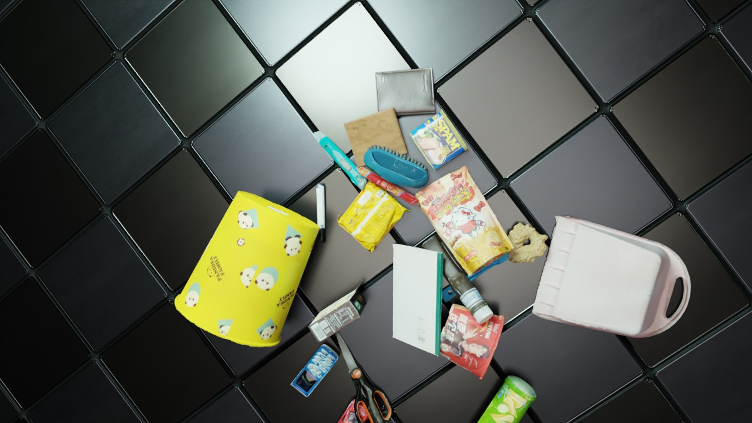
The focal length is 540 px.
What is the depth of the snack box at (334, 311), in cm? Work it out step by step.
Edge pixels: (311, 332), (364, 297)
Physical size parallel to the image plane ≈ 13.3 cm
Size in the image = sqrt((364 - 311)^2 + (332 - 297)^2) = 64 px
Distance = focal length * physical size / size in the image = 540 * 13.3 / 64 = 112.2 cm
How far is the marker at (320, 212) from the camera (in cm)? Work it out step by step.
Edge pixels: (320, 182), (320, 242)
Physical size parallel to the image plane ≈ 13.0 cm
Size in the image = 242 - 182 = 60 px
Distance = focal length * physical size / size in the image = 540 * 13.0 / 60 = 117.0 cm
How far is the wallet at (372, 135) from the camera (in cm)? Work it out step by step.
Edge pixels: (351, 146), (401, 130)
Physical size parallel to the image plane ≈ 11.1 cm
Size in the image = sqrt((401 - 351)^2 + (146 - 130)^2) = 52 px
Distance = focal length * physical size / size in the image = 540 * 11.1 / 52 = 115.3 cm
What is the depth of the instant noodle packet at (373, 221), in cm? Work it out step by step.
Edge pixels: (391, 195), (354, 238)
Physical size parallel to the image plane ≈ 12.2 cm
Size in the image = sqrt((391 - 354)^2 + (238 - 195)^2) = 57 px
Distance = focal length * physical size / size in the image = 540 * 12.2 / 57 = 115.6 cm
